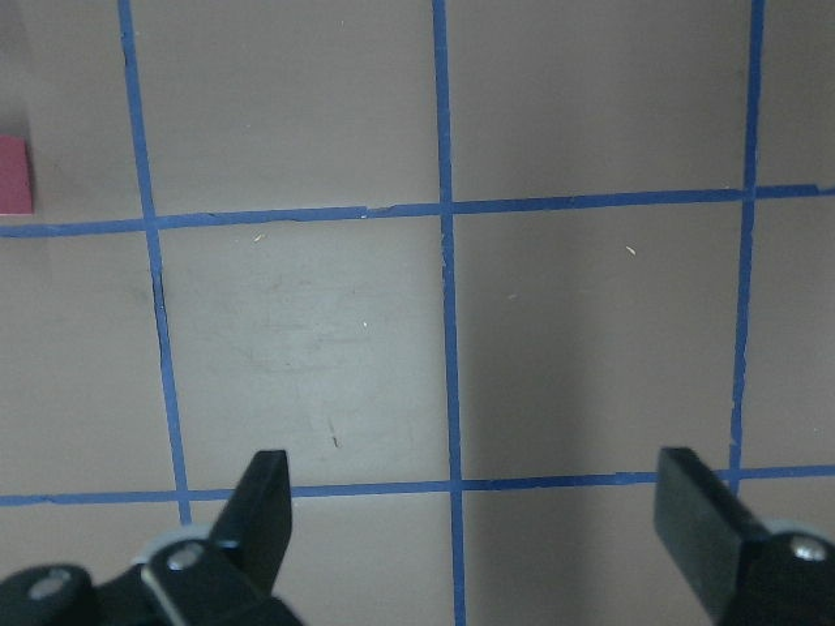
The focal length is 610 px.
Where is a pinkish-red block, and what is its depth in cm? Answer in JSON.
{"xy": [12, 178], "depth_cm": 46.8}
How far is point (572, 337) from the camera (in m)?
0.503
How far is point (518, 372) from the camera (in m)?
0.509
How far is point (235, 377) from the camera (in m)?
0.514
